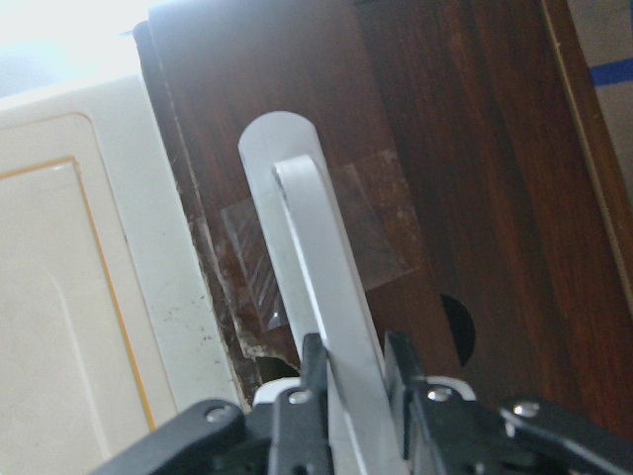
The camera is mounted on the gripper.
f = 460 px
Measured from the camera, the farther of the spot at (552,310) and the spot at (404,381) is the spot at (552,310).
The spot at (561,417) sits 10 centimeters from the camera.
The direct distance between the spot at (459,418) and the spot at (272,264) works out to 9 centimeters.
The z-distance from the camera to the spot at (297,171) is 15 centimeters.
